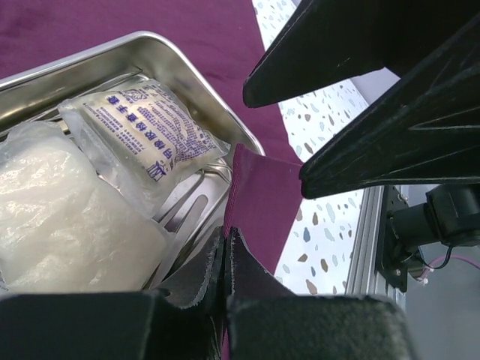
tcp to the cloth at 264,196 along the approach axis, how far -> 2.6 centimetres along the approach axis.
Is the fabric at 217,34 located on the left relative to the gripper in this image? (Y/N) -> Y
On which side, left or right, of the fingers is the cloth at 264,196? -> My answer: right.
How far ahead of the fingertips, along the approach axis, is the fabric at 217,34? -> Still 31.6 centimetres.
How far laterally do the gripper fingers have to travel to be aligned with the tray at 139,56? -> Roughly 8.4 centimetres left for the tray at 139,56.
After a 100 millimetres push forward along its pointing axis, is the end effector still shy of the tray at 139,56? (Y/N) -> Y
